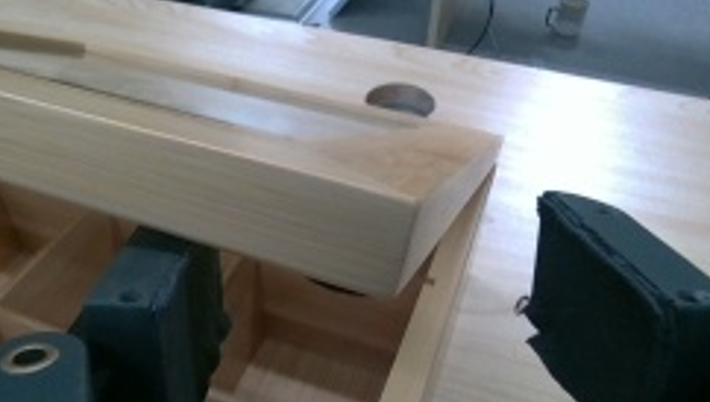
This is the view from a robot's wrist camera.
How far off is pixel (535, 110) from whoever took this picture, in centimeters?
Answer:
~45.4 cm
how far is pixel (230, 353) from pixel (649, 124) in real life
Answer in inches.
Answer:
~13.2 in
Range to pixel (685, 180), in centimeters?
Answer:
~40.3 cm
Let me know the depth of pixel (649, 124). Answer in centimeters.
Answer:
~44.7 cm
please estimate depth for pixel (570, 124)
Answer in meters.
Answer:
~0.443 m
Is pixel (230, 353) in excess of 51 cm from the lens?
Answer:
no
